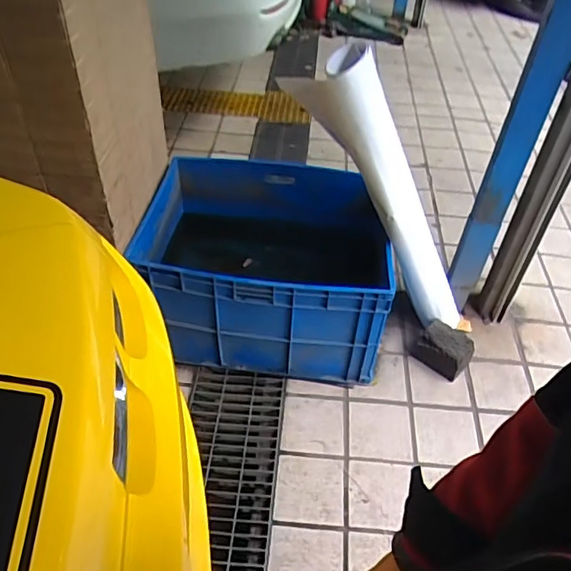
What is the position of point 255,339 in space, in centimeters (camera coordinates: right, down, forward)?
(-9.8, 17.6, 177.1)

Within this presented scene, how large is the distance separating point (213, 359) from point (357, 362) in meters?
0.50

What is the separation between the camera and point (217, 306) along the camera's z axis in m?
1.69

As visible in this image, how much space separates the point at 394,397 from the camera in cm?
184.9

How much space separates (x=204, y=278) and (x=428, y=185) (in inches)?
60.05

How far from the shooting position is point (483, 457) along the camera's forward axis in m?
0.48

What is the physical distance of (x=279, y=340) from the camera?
5.756 ft

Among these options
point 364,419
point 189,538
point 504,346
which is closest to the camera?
point 189,538

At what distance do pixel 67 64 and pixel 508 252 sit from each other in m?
1.50

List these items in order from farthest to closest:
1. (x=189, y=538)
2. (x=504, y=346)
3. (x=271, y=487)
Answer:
(x=504, y=346)
(x=271, y=487)
(x=189, y=538)

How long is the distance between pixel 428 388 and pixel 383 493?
1.419 ft

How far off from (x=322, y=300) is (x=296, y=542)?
0.68 m

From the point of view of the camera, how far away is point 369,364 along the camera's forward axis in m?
1.80

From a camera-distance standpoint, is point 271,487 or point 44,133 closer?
point 44,133

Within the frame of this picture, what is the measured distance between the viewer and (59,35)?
1241 mm

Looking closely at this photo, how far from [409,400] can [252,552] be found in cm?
71.3

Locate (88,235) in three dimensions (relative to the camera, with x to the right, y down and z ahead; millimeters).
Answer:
(-317, -81, 876)

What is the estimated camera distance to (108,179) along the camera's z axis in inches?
62.13

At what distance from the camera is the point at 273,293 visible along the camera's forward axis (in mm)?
1578

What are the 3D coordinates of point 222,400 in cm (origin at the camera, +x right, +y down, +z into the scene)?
(-21.5, 39.6, 185.7)

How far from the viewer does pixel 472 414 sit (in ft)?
5.87

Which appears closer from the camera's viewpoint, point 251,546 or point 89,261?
point 89,261

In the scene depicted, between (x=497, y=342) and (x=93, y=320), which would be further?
(x=497, y=342)
